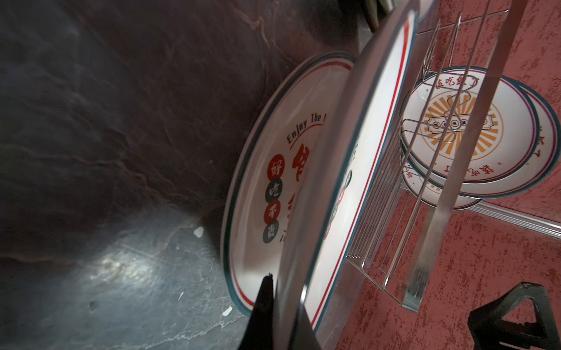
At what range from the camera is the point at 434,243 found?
0.676 ft

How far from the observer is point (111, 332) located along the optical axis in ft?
0.295

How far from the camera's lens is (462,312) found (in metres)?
0.635

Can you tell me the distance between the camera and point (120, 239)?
0.268 ft

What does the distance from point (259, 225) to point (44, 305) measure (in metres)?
0.100

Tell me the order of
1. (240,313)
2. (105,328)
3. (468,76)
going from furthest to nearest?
(468,76), (240,313), (105,328)

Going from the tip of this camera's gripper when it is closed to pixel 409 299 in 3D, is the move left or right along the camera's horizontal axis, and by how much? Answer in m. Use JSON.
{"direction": "right", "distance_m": 0.139}

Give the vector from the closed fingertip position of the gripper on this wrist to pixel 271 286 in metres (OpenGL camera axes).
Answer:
(-0.002, 0.006, 0.010)

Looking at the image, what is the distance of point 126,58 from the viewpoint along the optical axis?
0.067m

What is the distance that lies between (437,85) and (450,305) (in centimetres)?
71.1

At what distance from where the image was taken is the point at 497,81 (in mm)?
222

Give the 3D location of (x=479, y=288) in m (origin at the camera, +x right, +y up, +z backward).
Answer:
(0.666, -0.354, -0.648)

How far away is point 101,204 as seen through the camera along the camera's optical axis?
0.074 meters

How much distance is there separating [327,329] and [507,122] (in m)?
0.504

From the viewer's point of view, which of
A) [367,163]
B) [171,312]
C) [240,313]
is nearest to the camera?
[171,312]

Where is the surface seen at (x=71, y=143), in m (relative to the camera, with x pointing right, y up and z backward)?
(-0.066, 0.009, -0.063)

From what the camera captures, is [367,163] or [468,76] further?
[468,76]

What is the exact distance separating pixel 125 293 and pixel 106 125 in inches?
2.77

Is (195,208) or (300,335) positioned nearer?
(300,335)

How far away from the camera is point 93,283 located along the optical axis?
7.9 centimetres

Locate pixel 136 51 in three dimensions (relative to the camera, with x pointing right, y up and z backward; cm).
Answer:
(-5.0, 4.0, -6.9)

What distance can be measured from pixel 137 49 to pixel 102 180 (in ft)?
0.151

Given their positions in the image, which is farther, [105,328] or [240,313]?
[240,313]

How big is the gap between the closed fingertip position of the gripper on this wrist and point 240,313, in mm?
98

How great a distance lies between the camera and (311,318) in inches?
6.92

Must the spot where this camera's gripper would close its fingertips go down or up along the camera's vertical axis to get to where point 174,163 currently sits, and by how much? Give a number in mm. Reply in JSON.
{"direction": "up", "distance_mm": 55}

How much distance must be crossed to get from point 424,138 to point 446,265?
653mm
